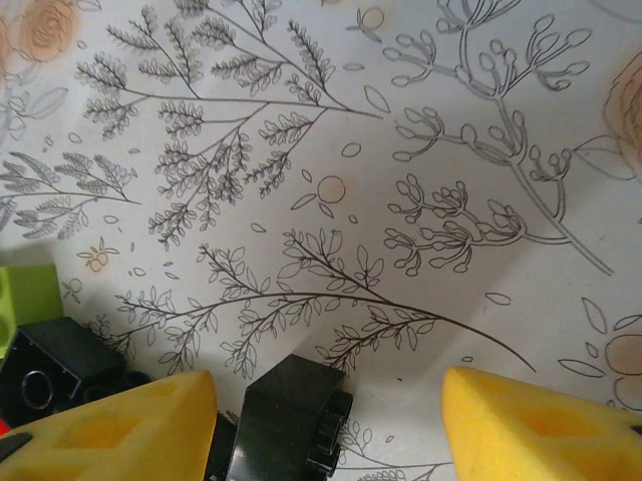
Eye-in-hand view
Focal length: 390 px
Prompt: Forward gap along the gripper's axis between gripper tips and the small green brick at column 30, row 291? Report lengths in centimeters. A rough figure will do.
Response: around 6 centimeters

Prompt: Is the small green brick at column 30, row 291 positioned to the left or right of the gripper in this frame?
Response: left

